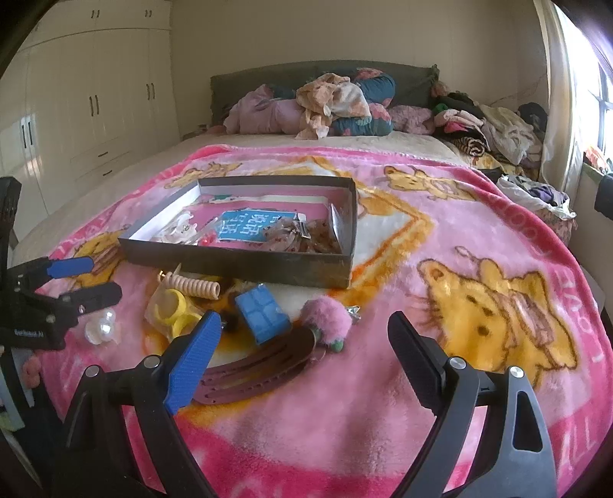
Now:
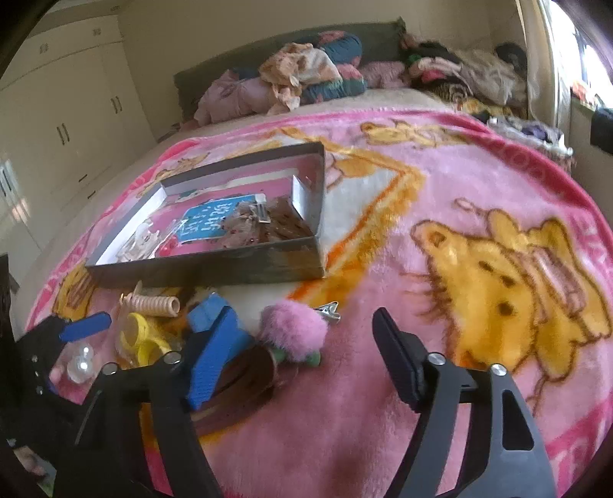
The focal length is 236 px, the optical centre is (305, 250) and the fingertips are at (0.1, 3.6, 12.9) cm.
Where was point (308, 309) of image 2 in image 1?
[341, 306]
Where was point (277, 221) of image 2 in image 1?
[315, 239]
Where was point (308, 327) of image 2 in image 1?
[342, 317]
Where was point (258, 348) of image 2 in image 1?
[300, 329]
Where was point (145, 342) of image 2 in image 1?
[183, 316]
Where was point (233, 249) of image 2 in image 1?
[281, 253]
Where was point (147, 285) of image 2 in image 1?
[183, 269]
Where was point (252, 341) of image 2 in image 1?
[290, 326]
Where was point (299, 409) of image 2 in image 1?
[322, 383]
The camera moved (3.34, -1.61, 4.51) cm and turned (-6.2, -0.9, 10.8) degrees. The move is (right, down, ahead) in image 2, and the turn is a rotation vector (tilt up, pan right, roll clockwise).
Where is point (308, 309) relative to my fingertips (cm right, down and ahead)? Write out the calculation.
Match in image 1: (341, 306)
Lens distortion: small
Corrected for the turn = (341, 306) rotated by (6.2, 0.9, -10.8) degrees = (351, 272)
Parallax in x = 351 - 308 = 43 px
Pixels from centre = 351 - 305 = 46 px
Depth = (focal length * move right - pixels from centre * move ahead) / parallax = (236 * 3.34 - 46 * 4.51) / 43 = (788.24 - 207.46) / 43 = 580.78 / 43 = 13.5 cm
Right of the camera = (x - centre x) * depth / focal length = (308 - 305) * 13.5 / 236 = 0.2 cm
Down from the camera = (y - centre y) * depth / focal length = (309 - 250) * 13.5 / 236 = 3.4 cm
From the fingertips = (right, down, depth) - fingertips = (0.2, 3.4, 13.5) - (0.1, 3.6, 12.9) = (0.1, -0.2, 0.6) cm
If I closed now, would that point be between the fingertips? maybe
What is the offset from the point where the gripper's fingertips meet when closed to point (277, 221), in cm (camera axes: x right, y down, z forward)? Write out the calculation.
Match in image 1: (315, 239)
Lens distortion: small
Corrected for the turn = (315, 239) rotated by (6.2, 0.9, -10.8) degrees = (314, 211)
Parallax in x = 314 - 277 = 37 px
Pixels from centre = 314 - 305 = 9 px
Depth = (focal length * move right - pixels from centre * move ahead) / parallax = (236 * 3.34 - 9 * 4.51) / 37 = (788.24 - 40.59) / 37 = 747.65 / 37 = 20.2 cm
Right of the camera = (x - centre x) * depth / focal length = (277 - 305) * 20.2 / 236 = -2.4 cm
Down from the camera = (y - centre y) * depth / focal length = (221 - 250) * 20.2 / 236 = -2.5 cm
From the fingertips = (right, down, depth) - fingertips = (-2.4, -2.5, 20.2) - (0.1, 3.6, 12.9) = (-2.5, -6.1, 7.3) cm
If I closed now, would that point be between the fingertips? no
